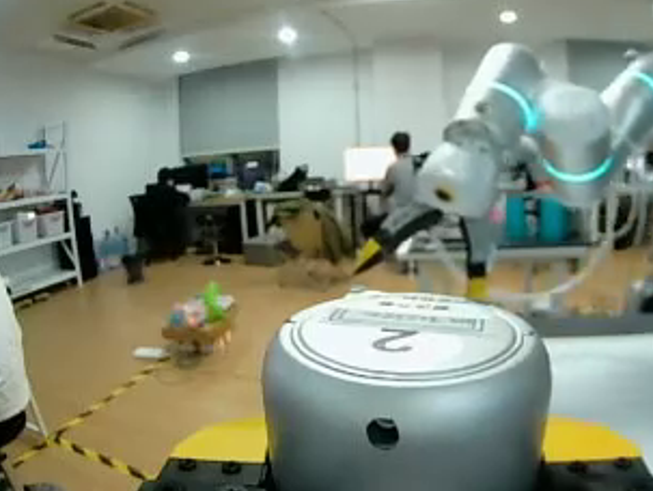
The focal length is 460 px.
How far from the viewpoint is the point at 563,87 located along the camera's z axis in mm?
513

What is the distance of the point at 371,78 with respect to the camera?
4915 millimetres

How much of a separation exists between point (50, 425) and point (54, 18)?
338.9 centimetres

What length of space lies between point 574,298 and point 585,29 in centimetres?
305.5

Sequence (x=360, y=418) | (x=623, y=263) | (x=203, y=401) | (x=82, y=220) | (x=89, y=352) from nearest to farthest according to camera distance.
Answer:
(x=360, y=418) < (x=203, y=401) < (x=89, y=352) < (x=623, y=263) < (x=82, y=220)

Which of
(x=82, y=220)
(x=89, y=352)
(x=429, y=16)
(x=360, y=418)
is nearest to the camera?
(x=360, y=418)

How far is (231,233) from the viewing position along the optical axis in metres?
5.519

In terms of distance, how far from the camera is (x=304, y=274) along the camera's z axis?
173.53 inches

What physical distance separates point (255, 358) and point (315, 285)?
154.2 centimetres

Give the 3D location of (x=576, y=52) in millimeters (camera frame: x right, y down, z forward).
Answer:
(2660, -2128, 4117)

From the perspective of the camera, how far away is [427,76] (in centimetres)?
466.7

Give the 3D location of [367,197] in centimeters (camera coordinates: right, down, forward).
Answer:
(43.7, -52.1, 488.8)

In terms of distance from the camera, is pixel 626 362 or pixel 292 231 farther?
pixel 292 231

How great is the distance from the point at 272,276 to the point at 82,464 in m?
3.014

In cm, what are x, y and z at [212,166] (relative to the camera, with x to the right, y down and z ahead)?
(-149.1, -98.4, 570.8)

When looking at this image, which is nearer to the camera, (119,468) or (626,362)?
(626,362)

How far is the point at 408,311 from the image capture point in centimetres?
8.3

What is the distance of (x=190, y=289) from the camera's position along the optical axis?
4149 millimetres

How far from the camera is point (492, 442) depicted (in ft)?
0.194

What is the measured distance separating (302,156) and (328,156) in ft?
1.073

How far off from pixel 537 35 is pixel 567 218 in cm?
382.7

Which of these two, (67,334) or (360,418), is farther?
(67,334)

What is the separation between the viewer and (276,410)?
0.071 meters
